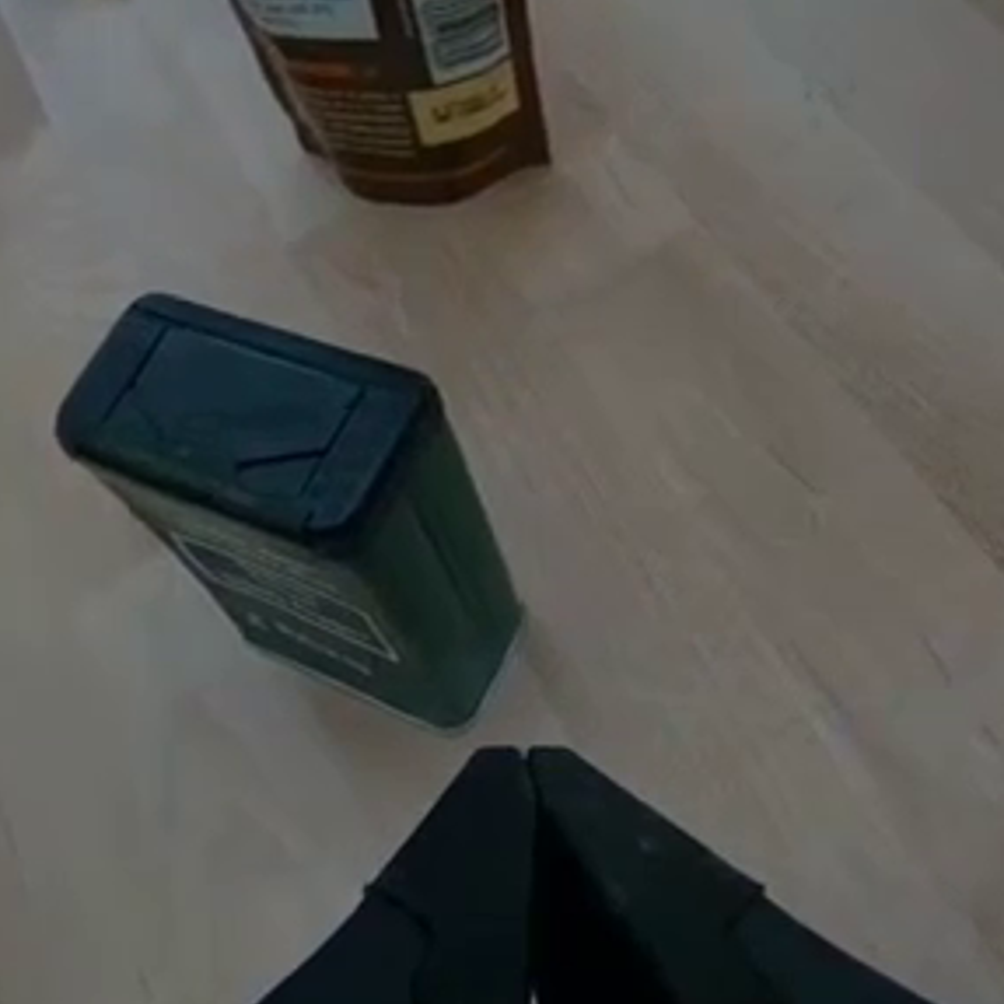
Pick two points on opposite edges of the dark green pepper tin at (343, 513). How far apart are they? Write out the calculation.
Actual size ≈ 8.6 cm
Edges: (73, 392), (513, 590)
Apparent size = sqrt((513 - 73)^2 + (590 - 392)^2) = 482 px
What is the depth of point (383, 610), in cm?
18.0
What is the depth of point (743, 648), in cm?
22.0
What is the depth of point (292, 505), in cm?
16.1
